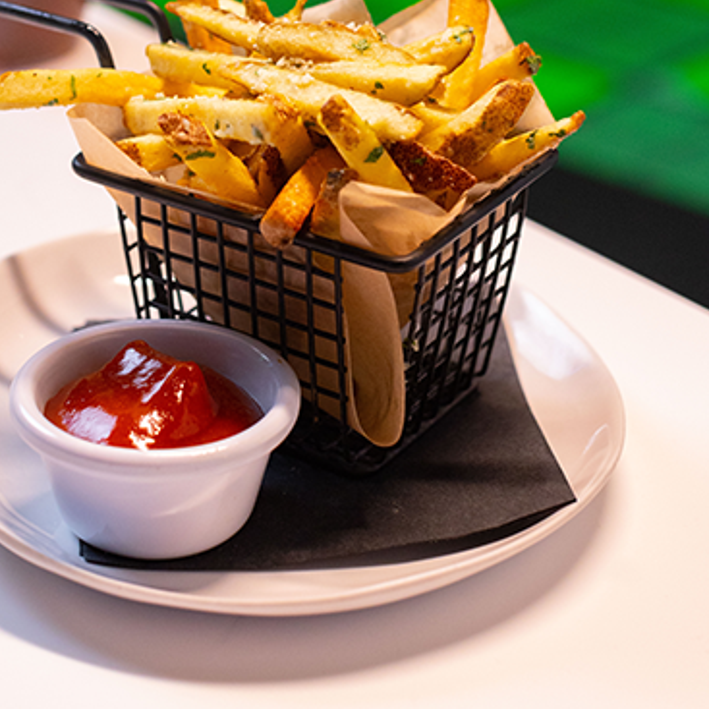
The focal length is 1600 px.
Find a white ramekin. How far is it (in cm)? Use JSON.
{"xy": [157, 478], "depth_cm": 36.8}
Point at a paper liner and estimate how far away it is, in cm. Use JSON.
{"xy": [358, 228], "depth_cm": 38.4}
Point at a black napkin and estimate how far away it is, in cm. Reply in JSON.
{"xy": [402, 495], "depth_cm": 41.2}
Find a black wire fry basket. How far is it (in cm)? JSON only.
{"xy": [304, 271], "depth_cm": 41.2}
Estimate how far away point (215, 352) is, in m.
0.419
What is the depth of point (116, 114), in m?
0.430
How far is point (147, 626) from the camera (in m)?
0.378
